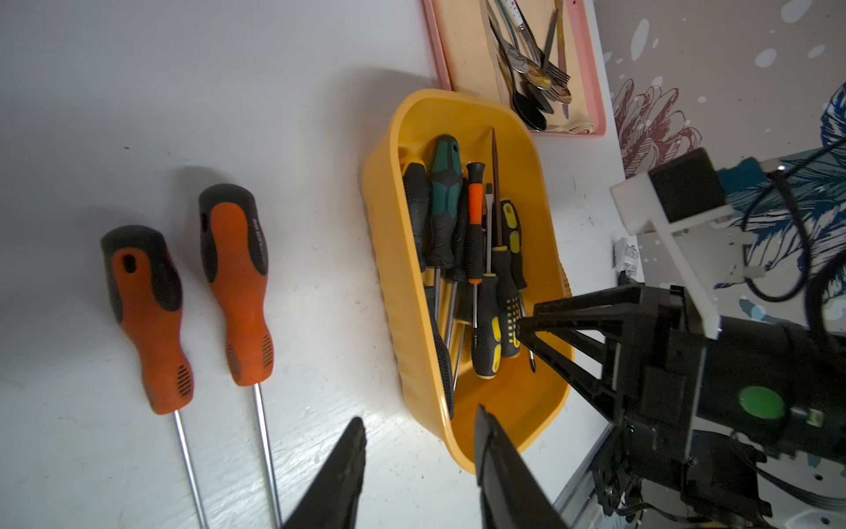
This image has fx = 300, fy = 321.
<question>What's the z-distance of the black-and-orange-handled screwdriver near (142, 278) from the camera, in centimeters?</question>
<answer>13.1 cm</answer>
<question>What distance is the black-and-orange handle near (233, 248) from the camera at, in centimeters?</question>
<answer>14.9 cm</answer>
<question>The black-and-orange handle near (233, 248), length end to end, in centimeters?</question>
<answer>9.9 cm</answer>
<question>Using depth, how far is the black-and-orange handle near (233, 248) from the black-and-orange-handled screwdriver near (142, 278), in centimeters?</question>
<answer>3.7 cm</answer>
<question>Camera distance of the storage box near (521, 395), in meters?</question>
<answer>0.259 m</answer>
